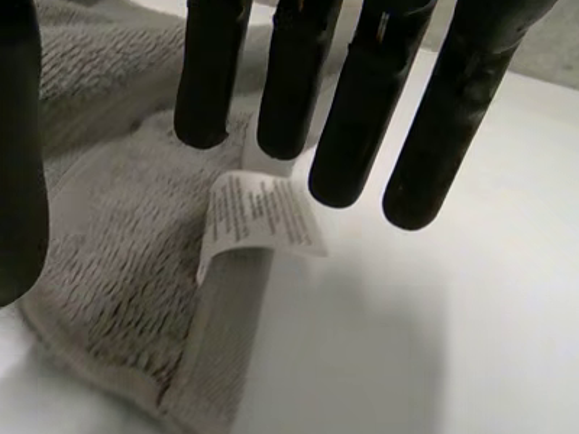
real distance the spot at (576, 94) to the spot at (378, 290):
44.5 cm
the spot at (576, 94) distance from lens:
61.7 cm
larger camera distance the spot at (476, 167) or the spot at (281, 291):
The spot at (476, 167)
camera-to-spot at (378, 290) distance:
27.8 cm
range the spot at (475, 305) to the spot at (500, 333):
1.8 cm
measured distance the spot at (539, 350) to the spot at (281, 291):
12.2 cm
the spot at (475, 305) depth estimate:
28.7 cm
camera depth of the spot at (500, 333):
27.6 cm
